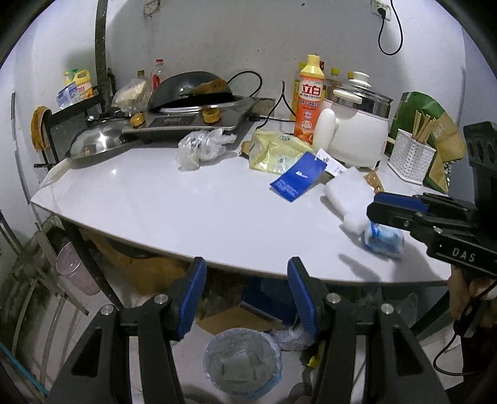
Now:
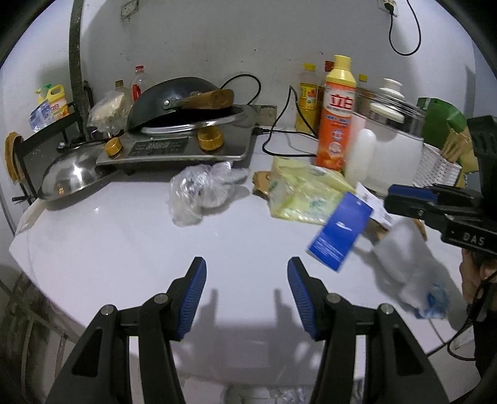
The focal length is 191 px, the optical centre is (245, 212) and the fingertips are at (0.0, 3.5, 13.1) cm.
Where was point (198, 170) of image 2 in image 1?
[199, 132]
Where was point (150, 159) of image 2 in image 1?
[165, 128]
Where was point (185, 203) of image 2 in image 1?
[187, 152]
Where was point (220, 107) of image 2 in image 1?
[216, 92]
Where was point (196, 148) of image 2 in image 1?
[200, 121]
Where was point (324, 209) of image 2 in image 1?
[288, 163]
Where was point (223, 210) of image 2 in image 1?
[215, 163]
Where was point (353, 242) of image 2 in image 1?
[309, 187]
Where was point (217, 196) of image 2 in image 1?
[210, 151]
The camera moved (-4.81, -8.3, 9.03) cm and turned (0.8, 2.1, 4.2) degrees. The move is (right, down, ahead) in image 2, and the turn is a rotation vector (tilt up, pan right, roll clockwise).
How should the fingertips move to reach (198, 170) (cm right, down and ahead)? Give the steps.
Same point in image 1: (199, 132)
Lens distortion: too large to triangulate
Depth by eye ≈ 24.0 cm
Right of the camera ≈ -6.1 cm
Down from the camera ≈ -5.5 cm
From the fingertips = (right, down, depth) − fingertips = (-6.1, -5.5, 24.0) − (0.0, 3.5, 13.1) = (-6.1, -9.0, 10.9) cm
Would the fingertips close on that exact spot? no
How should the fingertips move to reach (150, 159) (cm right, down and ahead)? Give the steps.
Same point in image 1: (165, 128)
Lens distortion: too large to triangulate
Depth by eye ≈ 29.3 cm
Right of the camera ≈ -16.5 cm
Down from the camera ≈ -9.1 cm
From the fingertips = (right, down, depth) − fingertips = (-16.5, -9.1, 29.3) − (0.0, 3.5, 13.1) = (-16.5, -12.6, 16.2) cm
Would the fingertips close on that exact spot? no
